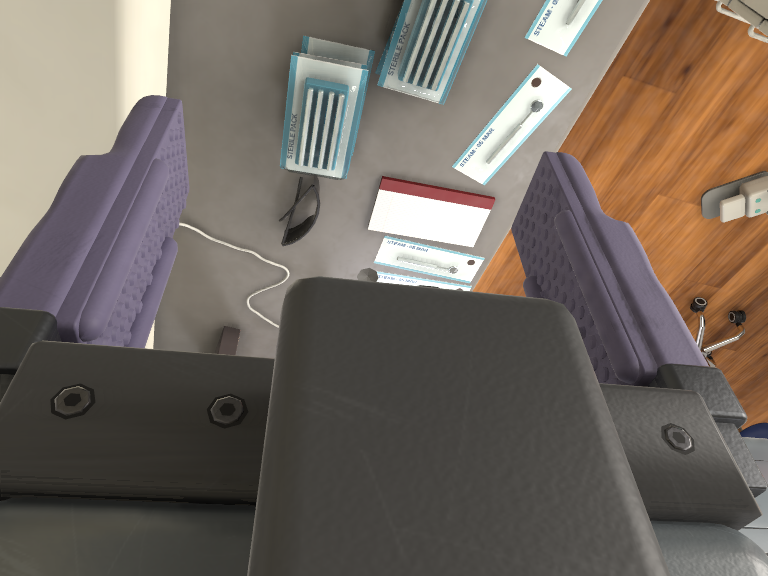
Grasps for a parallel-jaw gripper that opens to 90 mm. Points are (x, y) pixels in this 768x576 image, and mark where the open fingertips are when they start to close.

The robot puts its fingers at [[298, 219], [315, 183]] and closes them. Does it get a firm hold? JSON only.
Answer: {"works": false, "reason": "too_narrow"}

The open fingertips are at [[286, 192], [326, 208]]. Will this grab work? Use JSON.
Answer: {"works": true}

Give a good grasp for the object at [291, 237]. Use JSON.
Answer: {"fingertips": [[283, 200], [321, 215]]}

